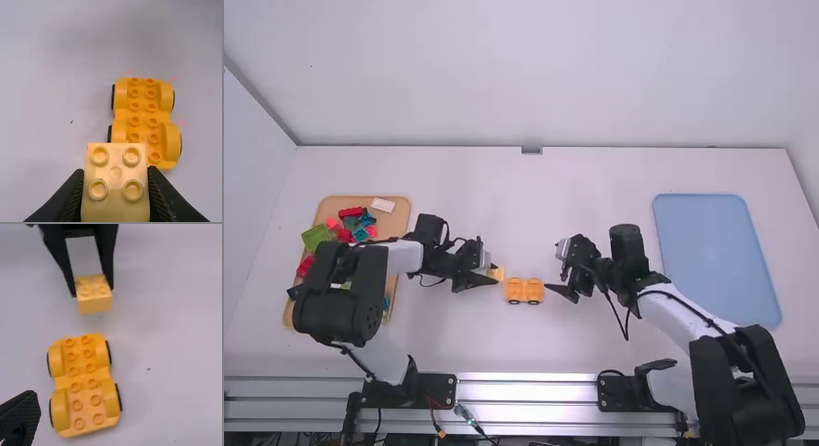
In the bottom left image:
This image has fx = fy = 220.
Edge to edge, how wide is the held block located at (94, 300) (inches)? approx. 1.3 in
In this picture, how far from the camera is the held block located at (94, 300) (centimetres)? approx. 19.7 cm
